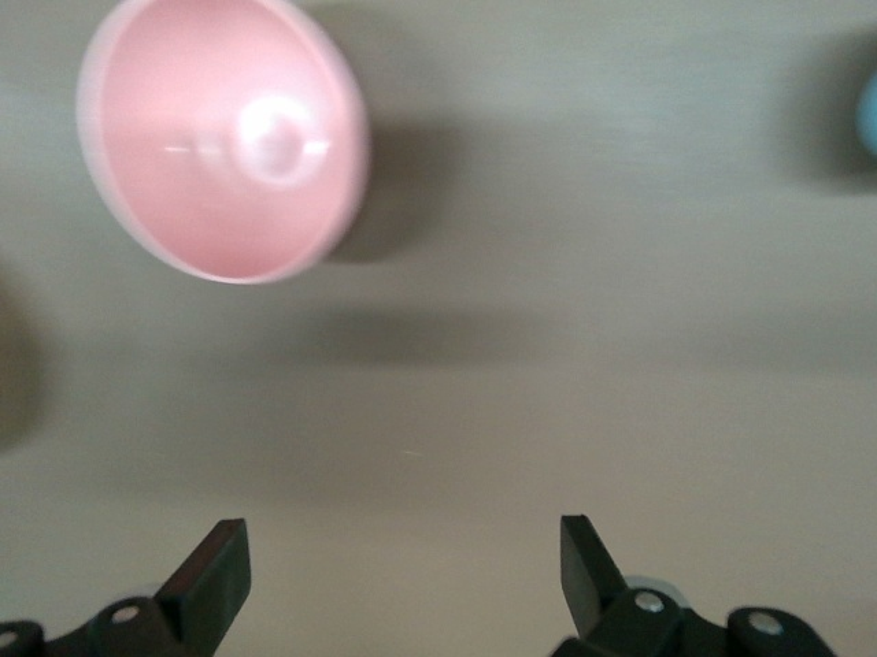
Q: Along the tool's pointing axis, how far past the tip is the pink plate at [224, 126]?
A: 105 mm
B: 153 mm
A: B: 153 mm
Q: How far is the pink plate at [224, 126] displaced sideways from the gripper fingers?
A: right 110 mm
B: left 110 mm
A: B: left 110 mm
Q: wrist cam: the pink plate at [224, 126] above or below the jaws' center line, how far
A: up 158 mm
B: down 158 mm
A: A: up 158 mm
